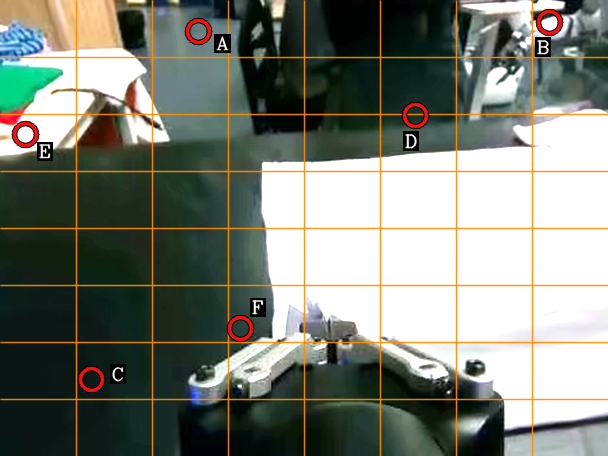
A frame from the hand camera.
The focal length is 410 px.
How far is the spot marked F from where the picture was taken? 29.7 cm
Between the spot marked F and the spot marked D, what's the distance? 92.9 cm
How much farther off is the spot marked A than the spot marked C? 453.3 cm
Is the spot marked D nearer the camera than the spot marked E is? no
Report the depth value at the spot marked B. 179.6 cm
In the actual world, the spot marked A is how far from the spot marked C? 525.1 cm
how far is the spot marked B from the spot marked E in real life 208.7 cm
